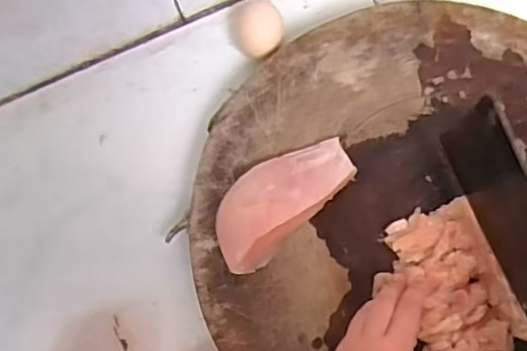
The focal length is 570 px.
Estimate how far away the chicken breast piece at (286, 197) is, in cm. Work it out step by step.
Opposite edges: (221, 252), (339, 137)
Physical size: about 13.2 cm
Size in the image = sqrt((339 - 221)^2 + (252 - 137)^2) = 165 px
Distance from the camera = focal length * physical size / size in the image = 570 * 13.2 / 165 = 45.6 cm
